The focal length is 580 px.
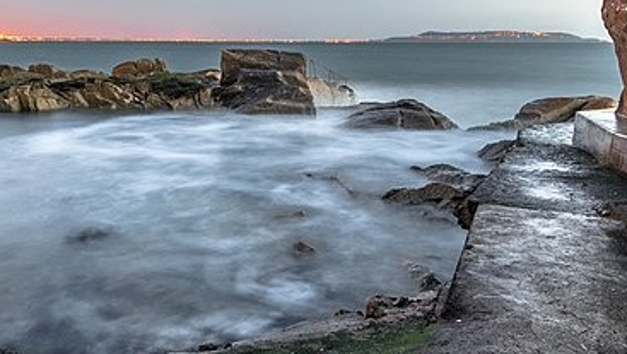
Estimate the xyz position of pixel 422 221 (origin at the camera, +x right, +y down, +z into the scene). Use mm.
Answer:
(1436, 579, 7846)

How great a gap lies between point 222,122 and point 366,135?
17.0ft

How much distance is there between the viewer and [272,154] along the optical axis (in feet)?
44.6

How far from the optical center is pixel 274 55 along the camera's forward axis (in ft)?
78.9

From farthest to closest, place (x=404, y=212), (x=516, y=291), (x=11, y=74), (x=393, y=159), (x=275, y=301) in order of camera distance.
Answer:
(x=11, y=74) > (x=393, y=159) > (x=404, y=212) > (x=275, y=301) > (x=516, y=291)

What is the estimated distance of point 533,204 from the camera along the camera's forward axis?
501 cm

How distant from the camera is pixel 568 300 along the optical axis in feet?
10.4

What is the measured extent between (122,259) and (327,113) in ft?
50.3

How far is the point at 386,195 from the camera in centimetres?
913

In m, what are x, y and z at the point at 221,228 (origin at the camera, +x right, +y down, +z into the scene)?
(-1.28, 0.70, 7.91)

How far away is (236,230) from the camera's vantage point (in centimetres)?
781

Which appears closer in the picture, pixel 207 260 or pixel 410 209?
pixel 207 260

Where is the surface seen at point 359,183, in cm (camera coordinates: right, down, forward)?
(81, 11, 1052)

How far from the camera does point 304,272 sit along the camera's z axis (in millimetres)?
6260

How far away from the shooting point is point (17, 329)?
4.83 meters

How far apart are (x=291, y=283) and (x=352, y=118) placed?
12562mm

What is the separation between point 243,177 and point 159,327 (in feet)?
21.2

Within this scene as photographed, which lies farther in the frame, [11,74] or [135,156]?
[11,74]

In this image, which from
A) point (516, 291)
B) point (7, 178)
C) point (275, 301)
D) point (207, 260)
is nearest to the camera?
point (516, 291)

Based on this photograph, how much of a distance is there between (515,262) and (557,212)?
1276 mm

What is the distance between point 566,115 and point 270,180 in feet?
33.5

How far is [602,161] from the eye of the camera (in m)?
6.69

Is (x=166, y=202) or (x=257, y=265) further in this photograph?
(x=166, y=202)
